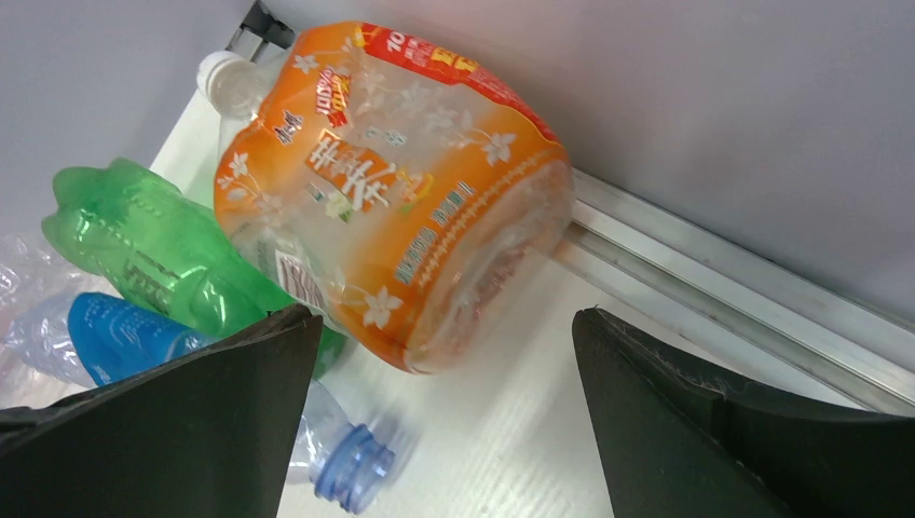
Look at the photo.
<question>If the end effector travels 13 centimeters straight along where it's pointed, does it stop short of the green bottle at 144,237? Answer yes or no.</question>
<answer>no</answer>
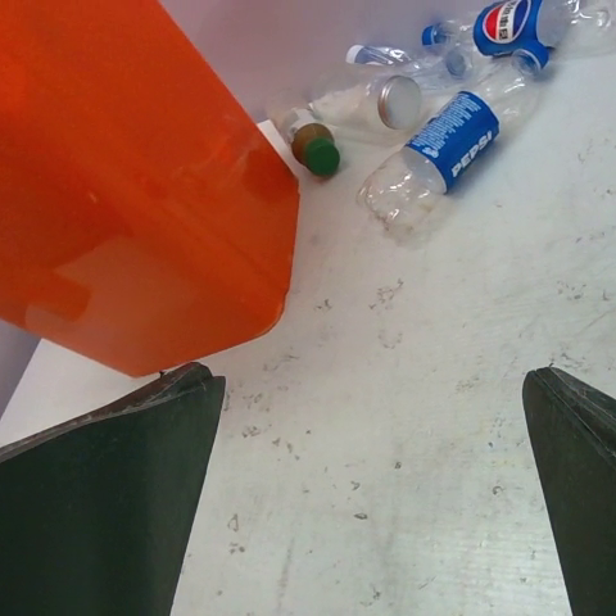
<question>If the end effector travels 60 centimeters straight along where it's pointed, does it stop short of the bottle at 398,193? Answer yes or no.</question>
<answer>no</answer>
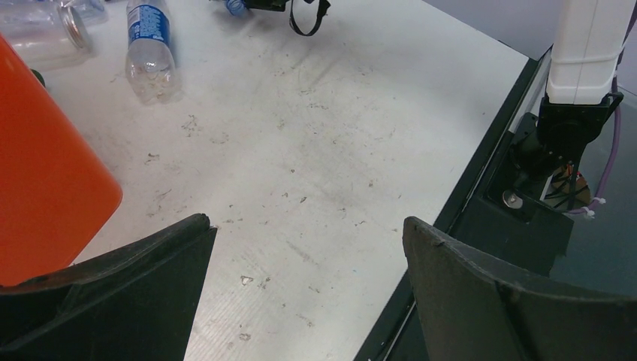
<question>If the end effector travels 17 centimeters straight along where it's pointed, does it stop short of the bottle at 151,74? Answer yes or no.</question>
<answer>yes</answer>
